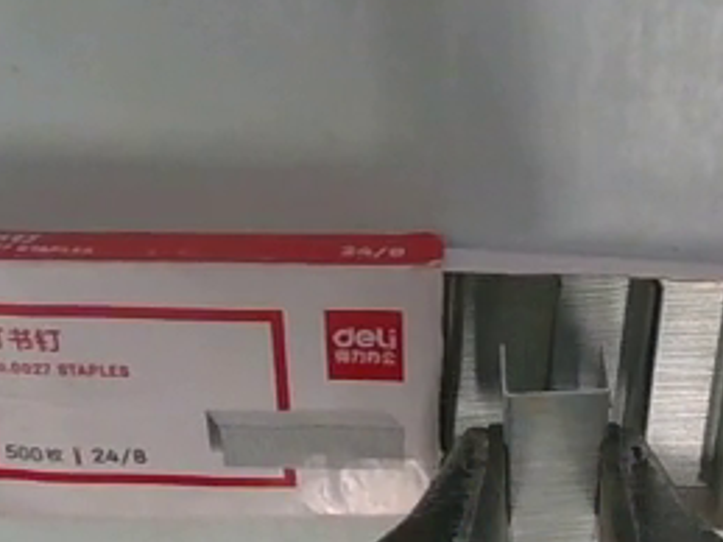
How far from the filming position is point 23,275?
0.14 m

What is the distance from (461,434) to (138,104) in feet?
0.19

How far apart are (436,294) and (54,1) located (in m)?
0.06

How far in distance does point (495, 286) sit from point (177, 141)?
0.04 metres

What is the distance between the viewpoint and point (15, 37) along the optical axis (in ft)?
0.46

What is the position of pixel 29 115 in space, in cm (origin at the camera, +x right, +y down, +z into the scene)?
(-4.0, -1.9, 14.4)

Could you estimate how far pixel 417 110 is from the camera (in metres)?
0.14

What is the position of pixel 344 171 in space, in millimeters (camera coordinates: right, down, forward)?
(-2, -12, 141)

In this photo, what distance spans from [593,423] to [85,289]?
0.215 feet

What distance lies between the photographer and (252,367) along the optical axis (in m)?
0.14

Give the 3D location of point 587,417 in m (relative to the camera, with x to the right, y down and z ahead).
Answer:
(0.030, 0.019, 0.140)

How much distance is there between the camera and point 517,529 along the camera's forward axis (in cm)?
14.9

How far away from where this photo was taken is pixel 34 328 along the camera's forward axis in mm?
144

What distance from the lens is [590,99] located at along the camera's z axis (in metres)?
0.13

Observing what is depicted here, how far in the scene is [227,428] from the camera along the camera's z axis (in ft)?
0.48

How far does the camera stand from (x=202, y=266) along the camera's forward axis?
137 millimetres
